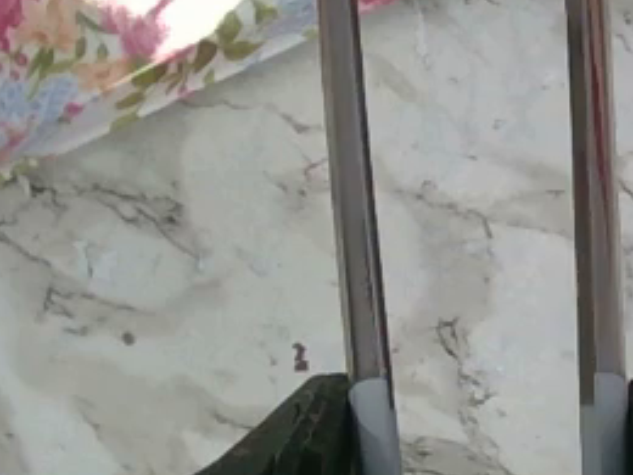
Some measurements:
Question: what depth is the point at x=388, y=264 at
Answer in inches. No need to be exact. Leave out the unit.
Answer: 12

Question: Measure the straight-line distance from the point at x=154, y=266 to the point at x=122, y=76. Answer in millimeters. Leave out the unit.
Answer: 57

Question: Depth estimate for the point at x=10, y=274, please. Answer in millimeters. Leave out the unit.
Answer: 343

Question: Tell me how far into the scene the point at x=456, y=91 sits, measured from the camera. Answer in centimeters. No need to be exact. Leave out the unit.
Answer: 29

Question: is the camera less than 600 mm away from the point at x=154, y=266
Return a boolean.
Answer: true

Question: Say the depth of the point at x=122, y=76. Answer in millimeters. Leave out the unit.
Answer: 310

